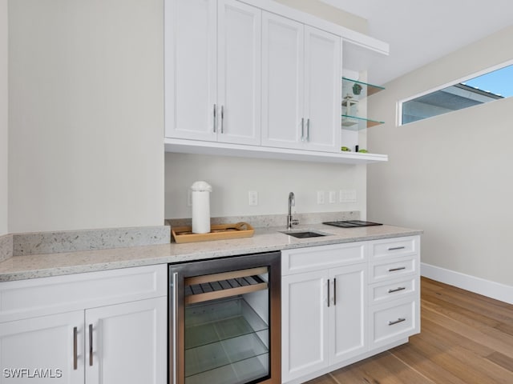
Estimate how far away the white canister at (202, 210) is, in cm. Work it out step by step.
Edge pixels: (201, 180), (201, 233)
True span ~ 34.0 cm
Apparent span = 233 - 180 = 53 px
Focal length ~ 250 px
Distance from the camera = focal length * true span / apparent span = 250 * 34.0 / 53 = 160.4 cm
